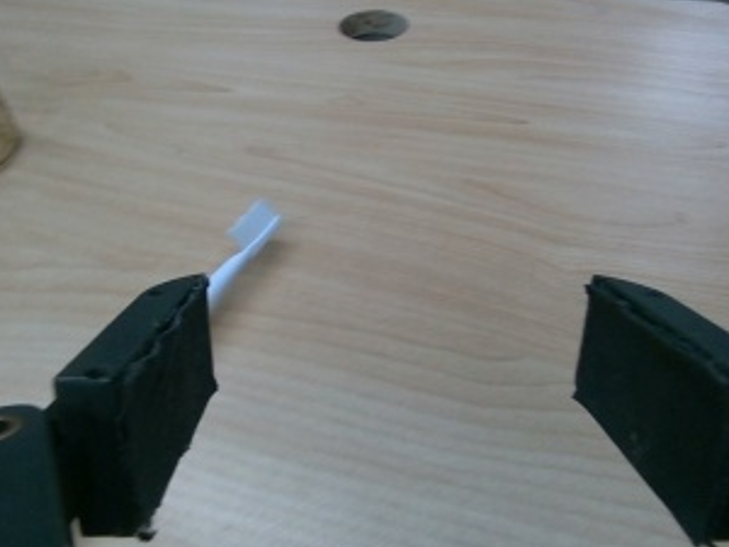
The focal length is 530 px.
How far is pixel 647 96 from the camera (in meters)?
0.303

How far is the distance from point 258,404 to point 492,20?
317 millimetres

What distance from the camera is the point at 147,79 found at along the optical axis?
1.099 ft

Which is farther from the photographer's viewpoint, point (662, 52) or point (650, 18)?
point (650, 18)

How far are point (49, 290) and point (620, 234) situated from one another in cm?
24.8

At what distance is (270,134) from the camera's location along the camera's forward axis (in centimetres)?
29.1

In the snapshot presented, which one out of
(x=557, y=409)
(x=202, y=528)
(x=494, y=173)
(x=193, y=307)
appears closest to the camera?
(x=193, y=307)

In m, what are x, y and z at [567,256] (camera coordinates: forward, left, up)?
(0.226, -0.086, 0.007)

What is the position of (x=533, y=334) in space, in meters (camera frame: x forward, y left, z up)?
(0.201, -0.063, -0.023)

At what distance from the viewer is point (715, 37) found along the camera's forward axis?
13.57 inches

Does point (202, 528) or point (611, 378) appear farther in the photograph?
point (202, 528)

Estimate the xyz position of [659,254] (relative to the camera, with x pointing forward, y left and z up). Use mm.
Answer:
(225, -124, 8)

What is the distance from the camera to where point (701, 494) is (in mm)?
70

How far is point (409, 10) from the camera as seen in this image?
1.264ft

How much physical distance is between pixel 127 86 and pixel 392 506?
30.0 cm

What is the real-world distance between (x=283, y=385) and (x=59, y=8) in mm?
400

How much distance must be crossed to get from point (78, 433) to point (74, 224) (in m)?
0.216

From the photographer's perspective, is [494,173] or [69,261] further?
[494,173]

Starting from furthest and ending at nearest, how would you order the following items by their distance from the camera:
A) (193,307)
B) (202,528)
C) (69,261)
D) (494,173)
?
(494,173) > (69,261) > (202,528) > (193,307)

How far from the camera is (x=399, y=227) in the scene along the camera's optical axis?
24.0cm

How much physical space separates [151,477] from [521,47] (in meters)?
0.350

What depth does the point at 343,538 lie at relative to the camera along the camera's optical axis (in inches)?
6.13

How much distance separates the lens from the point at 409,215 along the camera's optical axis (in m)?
0.245
